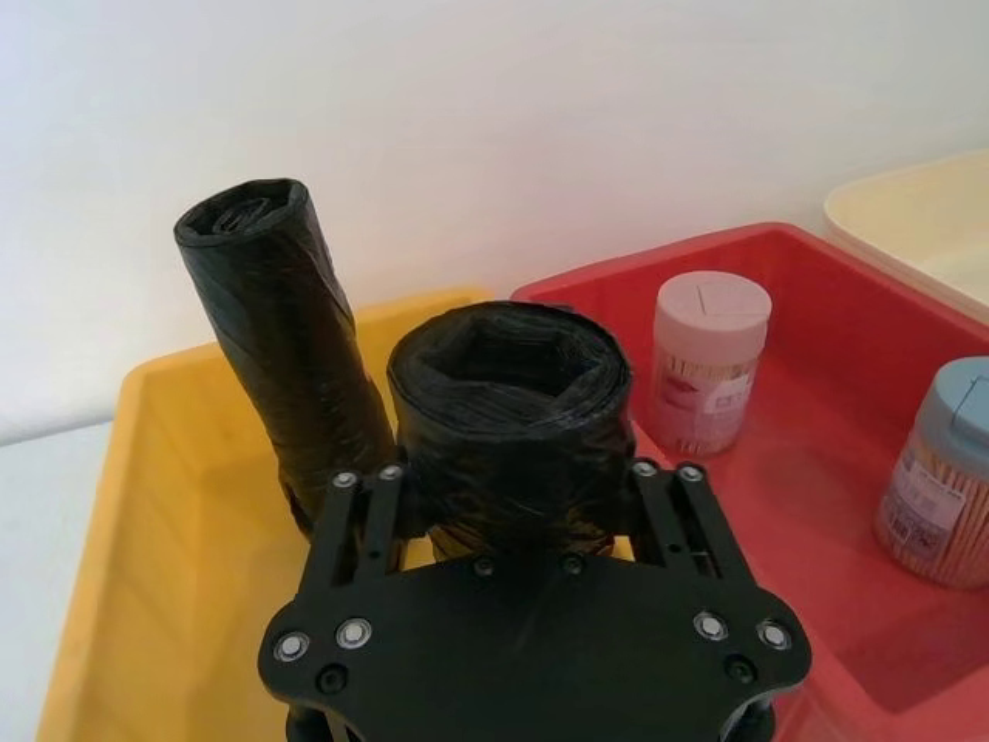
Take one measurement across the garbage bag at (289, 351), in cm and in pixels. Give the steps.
Actual size: about 4.2 cm
Edges: (237, 373), (353, 326)
Size in the image = sqrt((353 - 237)^2 + (373 - 326)^2) = 125 px
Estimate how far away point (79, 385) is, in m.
0.34
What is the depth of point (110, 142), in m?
0.27
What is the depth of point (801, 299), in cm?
36.8
